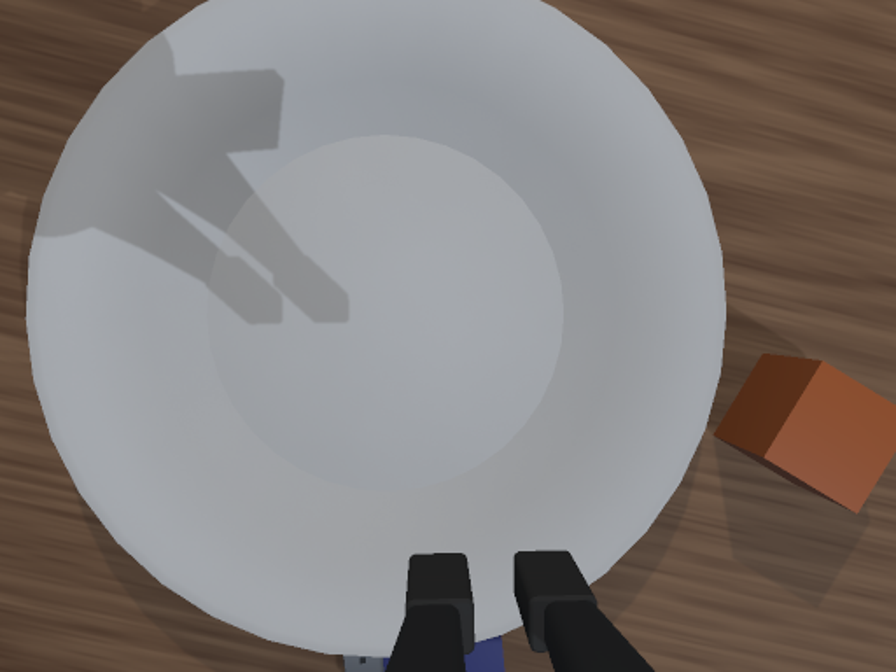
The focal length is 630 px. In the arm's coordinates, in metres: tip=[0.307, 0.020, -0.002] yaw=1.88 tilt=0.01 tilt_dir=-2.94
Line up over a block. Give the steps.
Block: at (812, 427)
Spot straight below the gripper: (464, 463)
Offset right in the image ≈ 0.092 m
Offset up in the image ≈ 0.014 m
Image right, in the arm's axes = (cos(yaw), sin(yaw)) = (cos(1.88), sin(1.88)) = (-0.304, 0.953)
Image up, in the arm's axes = (-sin(yaw), cos(yaw)) = (-0.953, -0.304)
Move = offset right × image right + offset up × image up = 0.092 × (-0.304, 0.953) + 0.014 × (-0.953, -0.304) = (-0.041, 0.083) m
Goal = tip + move = (0.307, 0.020) + (-0.041, 0.083) = (0.266, 0.103) m
Length of the move = √((-0.041)² + 0.083²) = 0.093 m
Already lined up (within 0.02 m)? 0.093 ≥ 0.02, so no
